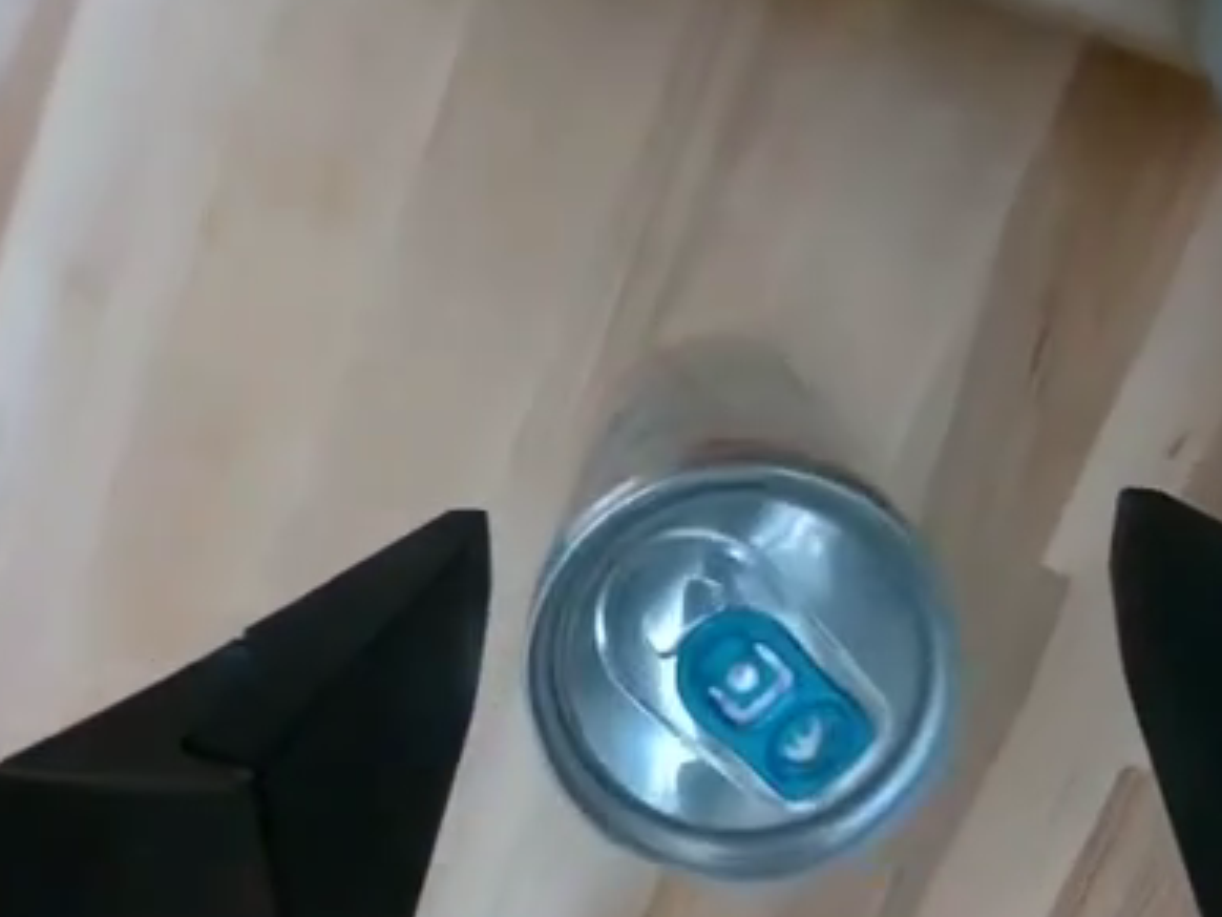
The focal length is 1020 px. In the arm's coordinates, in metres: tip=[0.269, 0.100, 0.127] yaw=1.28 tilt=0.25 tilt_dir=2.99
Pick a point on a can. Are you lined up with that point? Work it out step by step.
Can: pixel (738, 650)
Going straight down, the gripper lands at: (750, 512)
Offset right in the image ≈ -0.002 m
Offset up in the image ≈ -0.017 m
Image right, in the arm's axes = (cos(yaw), sin(yaw)) = (cos(1.28), sin(1.28)) = (0.287, 0.958)
Image up, in the arm's axes = (-sin(yaw), cos(yaw)) = (-0.958, 0.287)
Move = offset right * image right + offset up * image up = -0.002 * (0.287, 0.958) + (-0.017) * (-0.958, 0.287) = (0.016, -0.007) m
Target = tip + move = (0.269, 0.100) + (0.016, -0.007) = (0.285, 0.093) m
Length of the move = sqrt(0.016^2 + (-0.007)^2) = 0.017 m
Lined up (within 0.02 m)? 0.017 < 0.02, so yes
